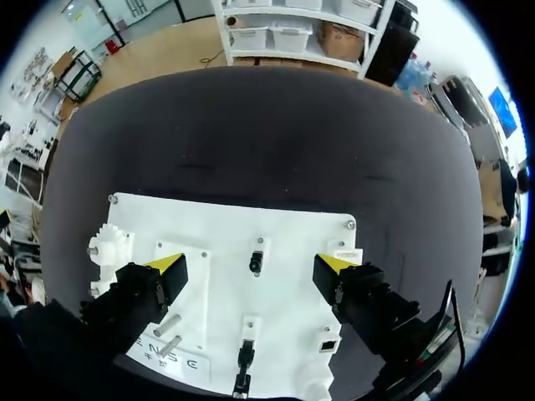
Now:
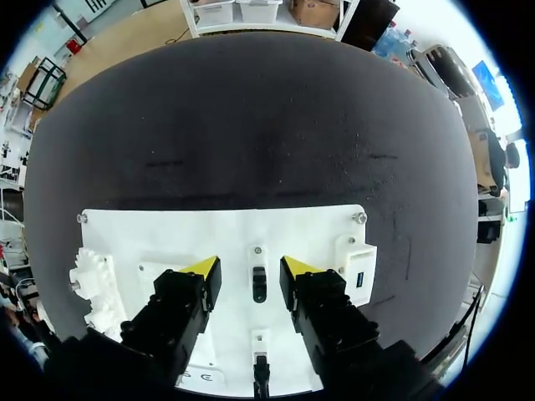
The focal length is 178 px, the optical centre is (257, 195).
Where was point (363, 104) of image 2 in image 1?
[365, 131]
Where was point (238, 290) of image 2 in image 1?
[238, 275]
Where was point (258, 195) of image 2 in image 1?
[267, 198]
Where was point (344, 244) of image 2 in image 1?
[335, 245]
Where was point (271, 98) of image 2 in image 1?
[286, 122]
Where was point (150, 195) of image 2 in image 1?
[178, 188]
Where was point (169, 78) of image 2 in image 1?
[204, 95]
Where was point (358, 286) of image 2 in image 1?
hidden
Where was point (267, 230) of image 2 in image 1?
[270, 227]
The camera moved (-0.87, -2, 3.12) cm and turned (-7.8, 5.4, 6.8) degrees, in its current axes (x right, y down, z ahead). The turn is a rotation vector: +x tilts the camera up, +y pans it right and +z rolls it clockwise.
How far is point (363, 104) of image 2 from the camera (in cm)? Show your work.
Match in image 1: (365, 131)
Lens distortion: too large to triangulate
Estimated depth ≈ 15.0 cm
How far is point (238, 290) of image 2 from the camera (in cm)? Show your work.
Match in image 1: (238, 275)
Lens distortion: too large to triangulate
Estimated depth ≈ 12.5 cm
